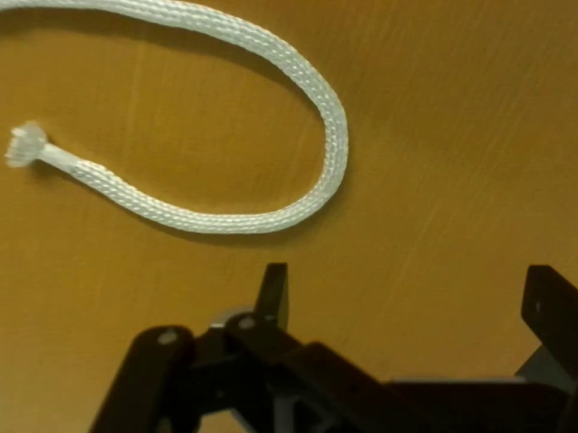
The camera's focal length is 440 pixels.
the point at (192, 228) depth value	31 cm
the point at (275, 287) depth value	14 cm
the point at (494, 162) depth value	29 cm
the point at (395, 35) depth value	25 cm
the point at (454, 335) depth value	36 cm
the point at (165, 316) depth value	35 cm
